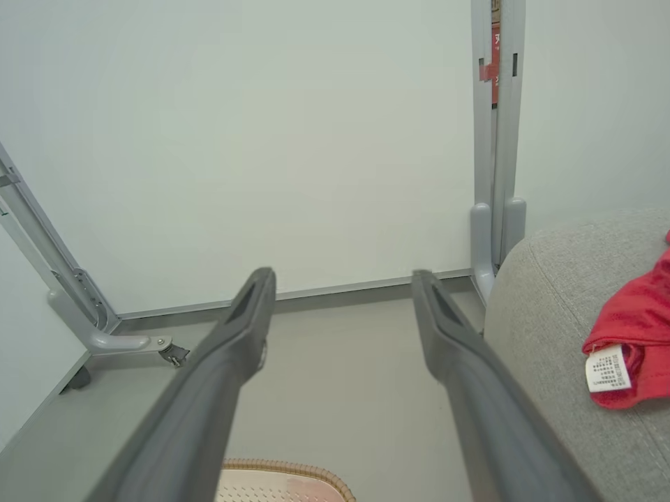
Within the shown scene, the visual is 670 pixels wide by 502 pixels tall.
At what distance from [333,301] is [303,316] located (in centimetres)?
8.5

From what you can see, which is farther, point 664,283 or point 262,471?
point 262,471

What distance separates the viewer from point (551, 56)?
0.554 m

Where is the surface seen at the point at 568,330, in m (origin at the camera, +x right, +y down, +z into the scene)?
(0.197, 0.067, 0.286)

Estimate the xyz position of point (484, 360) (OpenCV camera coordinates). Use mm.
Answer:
(32, 24, 74)

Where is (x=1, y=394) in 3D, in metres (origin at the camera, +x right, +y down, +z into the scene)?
(-0.619, 0.267, 0.598)

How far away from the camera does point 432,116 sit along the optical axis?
2.020 ft

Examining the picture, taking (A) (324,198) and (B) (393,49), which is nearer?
(B) (393,49)

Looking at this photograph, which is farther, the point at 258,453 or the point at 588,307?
the point at 258,453

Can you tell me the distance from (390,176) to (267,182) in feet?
0.816

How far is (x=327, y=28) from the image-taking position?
55.7cm

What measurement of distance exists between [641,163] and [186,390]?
845mm

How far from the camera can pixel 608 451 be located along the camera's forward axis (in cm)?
21.4

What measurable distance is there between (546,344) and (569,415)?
65mm

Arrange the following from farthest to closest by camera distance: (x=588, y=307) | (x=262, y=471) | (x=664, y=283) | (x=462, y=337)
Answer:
(x=262, y=471) → (x=588, y=307) → (x=664, y=283) → (x=462, y=337)

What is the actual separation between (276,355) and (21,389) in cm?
50.1

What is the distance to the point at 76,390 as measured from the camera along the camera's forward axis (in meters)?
0.815

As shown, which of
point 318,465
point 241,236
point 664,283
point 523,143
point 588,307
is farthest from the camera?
point 241,236

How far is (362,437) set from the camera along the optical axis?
1.870ft

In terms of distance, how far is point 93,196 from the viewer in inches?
28.97

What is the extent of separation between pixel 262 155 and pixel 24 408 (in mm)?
680

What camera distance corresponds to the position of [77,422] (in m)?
0.725

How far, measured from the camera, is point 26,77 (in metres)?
0.613
